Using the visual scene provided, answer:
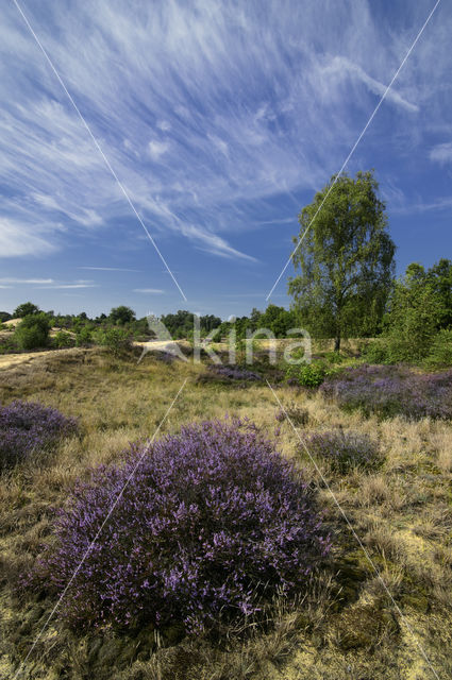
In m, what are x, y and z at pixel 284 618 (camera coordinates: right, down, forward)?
(0.40, 1.90, 2.09)

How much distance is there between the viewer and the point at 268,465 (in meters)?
3.18

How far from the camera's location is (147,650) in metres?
1.97

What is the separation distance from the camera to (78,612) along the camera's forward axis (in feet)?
6.98

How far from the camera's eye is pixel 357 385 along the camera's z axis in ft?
35.0

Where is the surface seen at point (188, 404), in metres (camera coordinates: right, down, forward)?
(-1.30, 2.24, 10.70)

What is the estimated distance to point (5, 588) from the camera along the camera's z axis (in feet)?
8.32

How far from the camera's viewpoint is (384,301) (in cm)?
2536

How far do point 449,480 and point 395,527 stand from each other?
1.64m

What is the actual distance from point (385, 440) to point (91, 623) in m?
5.48

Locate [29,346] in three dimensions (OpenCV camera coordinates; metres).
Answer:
(-13.56, 0.48, 21.16)

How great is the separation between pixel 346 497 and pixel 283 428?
3.29 m

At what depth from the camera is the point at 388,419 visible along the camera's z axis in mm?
7066

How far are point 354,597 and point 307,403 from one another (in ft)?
25.6

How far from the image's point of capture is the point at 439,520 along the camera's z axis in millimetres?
3320

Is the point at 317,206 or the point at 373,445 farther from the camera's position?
the point at 317,206

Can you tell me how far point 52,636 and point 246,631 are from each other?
1325 mm

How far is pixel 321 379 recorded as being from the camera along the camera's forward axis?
44.4ft

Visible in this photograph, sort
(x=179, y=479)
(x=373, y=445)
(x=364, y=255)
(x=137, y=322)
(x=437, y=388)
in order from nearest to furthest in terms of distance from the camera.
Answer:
(x=179, y=479) < (x=373, y=445) < (x=437, y=388) < (x=364, y=255) < (x=137, y=322)

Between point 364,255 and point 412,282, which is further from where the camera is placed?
point 364,255

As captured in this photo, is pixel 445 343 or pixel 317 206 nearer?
pixel 445 343

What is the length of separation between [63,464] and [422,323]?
19338 millimetres

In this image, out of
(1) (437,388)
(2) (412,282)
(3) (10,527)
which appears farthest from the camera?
(2) (412,282)
